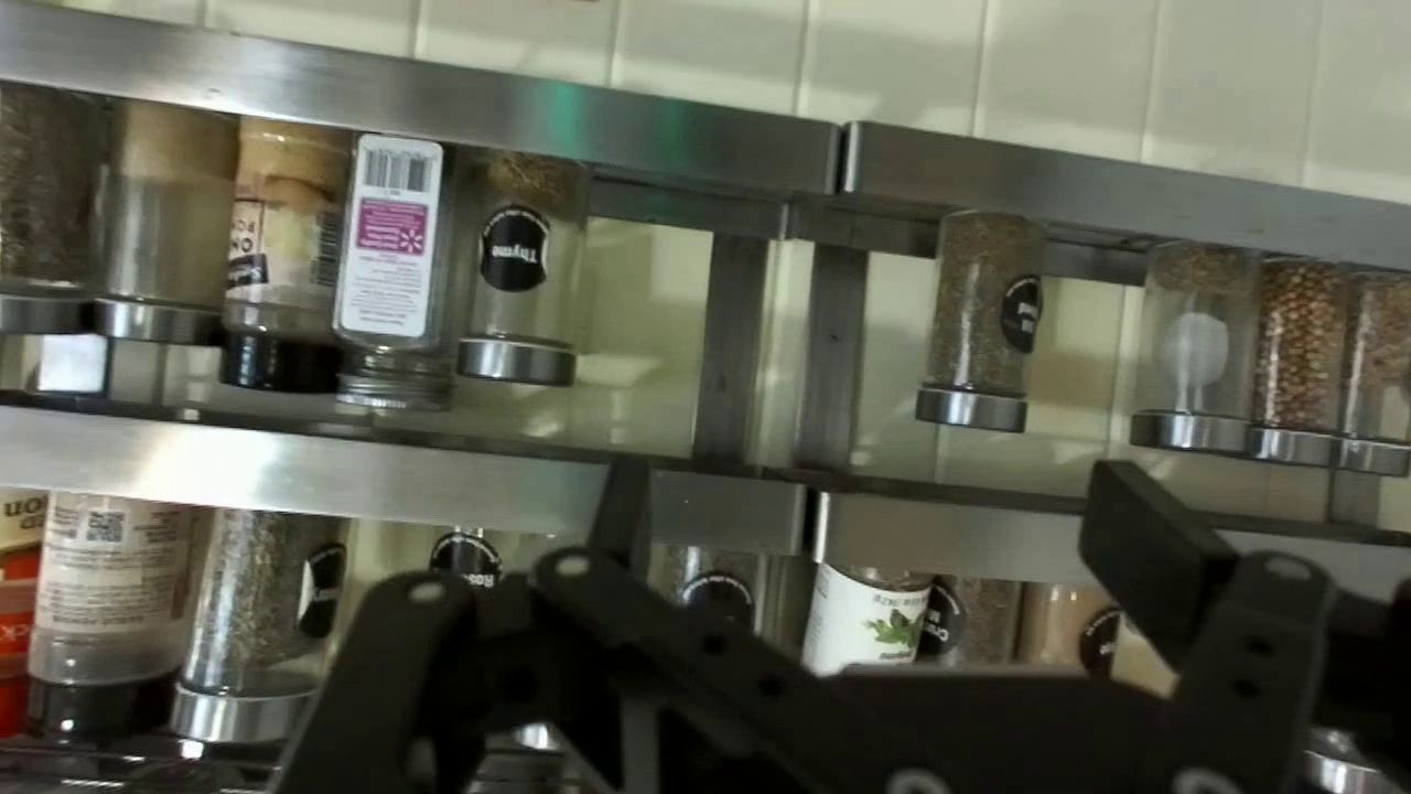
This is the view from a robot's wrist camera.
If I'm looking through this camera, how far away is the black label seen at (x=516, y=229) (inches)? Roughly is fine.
That's 12 inches.

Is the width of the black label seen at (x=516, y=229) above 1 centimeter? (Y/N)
Y

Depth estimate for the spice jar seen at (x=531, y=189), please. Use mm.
296 millimeters, roughly.

